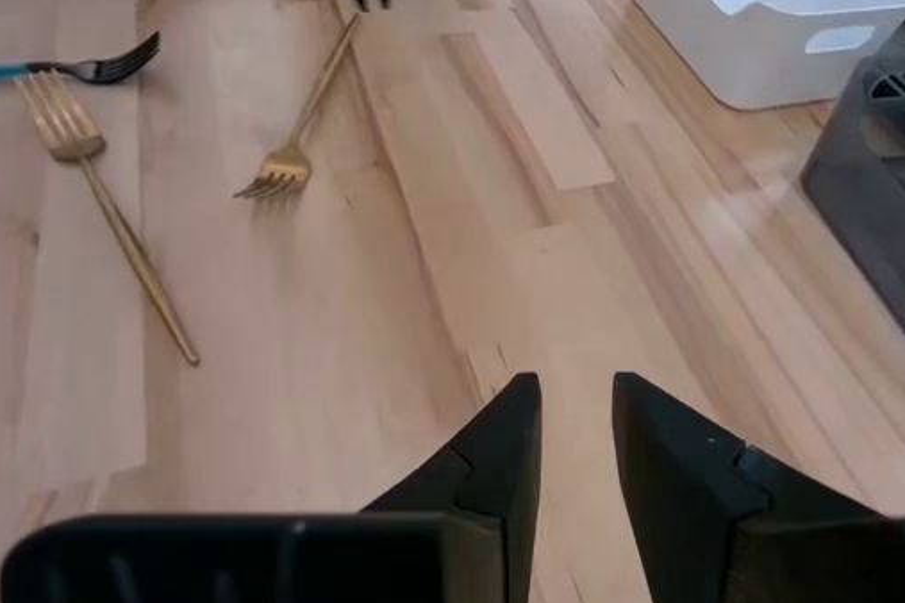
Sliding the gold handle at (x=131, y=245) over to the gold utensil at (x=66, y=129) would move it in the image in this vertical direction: up.
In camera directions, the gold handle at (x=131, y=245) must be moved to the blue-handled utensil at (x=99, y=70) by 68 mm left, 115 mm up and 69 mm forward.
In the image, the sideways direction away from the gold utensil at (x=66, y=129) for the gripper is right.
